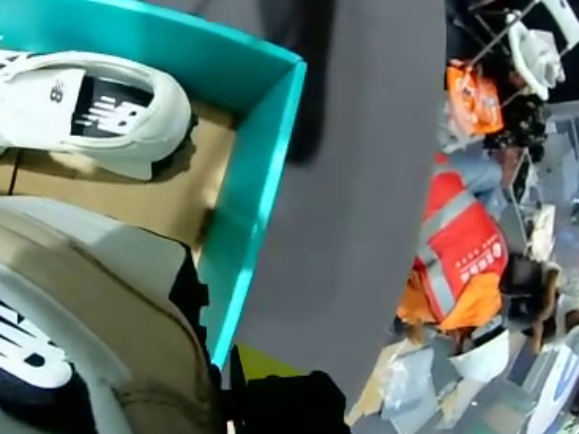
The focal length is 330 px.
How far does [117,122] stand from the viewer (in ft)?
0.795

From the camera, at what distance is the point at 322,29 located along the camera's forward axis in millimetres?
371

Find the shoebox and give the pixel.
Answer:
(254, 185)

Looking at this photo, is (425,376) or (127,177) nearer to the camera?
(127,177)

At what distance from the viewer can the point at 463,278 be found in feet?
2.830

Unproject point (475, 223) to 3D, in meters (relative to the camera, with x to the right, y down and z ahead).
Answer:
(0.582, 0.017, 0.918)

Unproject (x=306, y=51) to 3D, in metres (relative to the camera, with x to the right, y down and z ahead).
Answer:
(0.028, -0.195, 0.364)

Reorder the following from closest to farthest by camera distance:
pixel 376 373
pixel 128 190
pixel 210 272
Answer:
pixel 210 272
pixel 128 190
pixel 376 373

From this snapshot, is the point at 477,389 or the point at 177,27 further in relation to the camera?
the point at 477,389

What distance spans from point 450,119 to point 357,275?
1383mm

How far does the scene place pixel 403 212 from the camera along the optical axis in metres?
0.434

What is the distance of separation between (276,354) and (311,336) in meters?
0.048

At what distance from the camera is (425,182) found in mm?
447

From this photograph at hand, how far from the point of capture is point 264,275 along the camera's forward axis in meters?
0.364

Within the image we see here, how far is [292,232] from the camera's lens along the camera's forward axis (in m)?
0.373

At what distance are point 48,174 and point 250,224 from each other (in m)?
0.216

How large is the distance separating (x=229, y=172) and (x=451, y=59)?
1.665 meters

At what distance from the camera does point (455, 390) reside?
1.752 meters

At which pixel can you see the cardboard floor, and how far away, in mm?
(153, 202), 305 mm
